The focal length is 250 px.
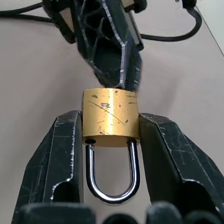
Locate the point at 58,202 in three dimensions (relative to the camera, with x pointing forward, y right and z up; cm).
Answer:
(6.3, -1.3, -2.3)

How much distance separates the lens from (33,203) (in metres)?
0.062

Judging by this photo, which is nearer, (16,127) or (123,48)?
(123,48)

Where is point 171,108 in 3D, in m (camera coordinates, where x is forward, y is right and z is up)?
(0.276, 0.063, 0.004)

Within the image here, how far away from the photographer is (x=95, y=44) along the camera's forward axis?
120 millimetres

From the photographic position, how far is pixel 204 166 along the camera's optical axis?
2.78 inches

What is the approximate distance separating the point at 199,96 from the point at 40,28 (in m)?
0.205

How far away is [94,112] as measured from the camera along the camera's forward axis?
4.11 inches

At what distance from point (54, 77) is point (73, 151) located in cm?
19.6

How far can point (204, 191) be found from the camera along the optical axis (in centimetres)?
6.6

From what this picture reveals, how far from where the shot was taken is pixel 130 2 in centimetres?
16.1

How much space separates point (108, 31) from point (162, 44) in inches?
9.30

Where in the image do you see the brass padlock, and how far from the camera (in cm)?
(110,118), 10.2 cm

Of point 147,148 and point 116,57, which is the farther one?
point 116,57

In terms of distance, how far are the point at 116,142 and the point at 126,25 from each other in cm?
6.1

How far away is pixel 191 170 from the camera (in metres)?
0.068

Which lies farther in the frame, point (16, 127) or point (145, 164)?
point (16, 127)

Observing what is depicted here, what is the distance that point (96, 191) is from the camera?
9.0cm
